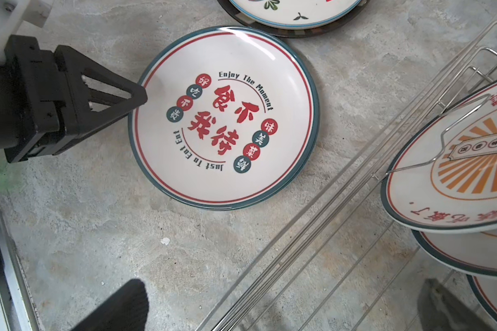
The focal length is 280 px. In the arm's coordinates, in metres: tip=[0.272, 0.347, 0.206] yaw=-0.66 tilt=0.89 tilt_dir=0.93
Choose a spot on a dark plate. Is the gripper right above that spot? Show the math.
Dark plate: at (320, 30)
Spot straight below the gripper: (275, 279)
Offset right in the image ~ 0.054 m
Offset up in the image ~ 0.248 m
Image right, in the arm's axes = (cos(yaw), sin(yaw)) = (cos(-0.66), sin(-0.66)) = (0.790, -0.613)
Image up, in the arm's axes = (-sin(yaw), cos(yaw)) = (0.613, 0.790)
Move = offset right * image right + offset up * image up = 0.054 * (0.790, -0.613) + 0.248 * (0.613, 0.790) = (0.195, 0.163) m
Target = tip + move = (0.272, 0.347) + (0.195, 0.163) = (0.467, 0.510) m
Length of the move = sqrt(0.195**2 + 0.163**2) = 0.254 m
Lined up (within 0.02 m)? 0.254 >= 0.02, so no
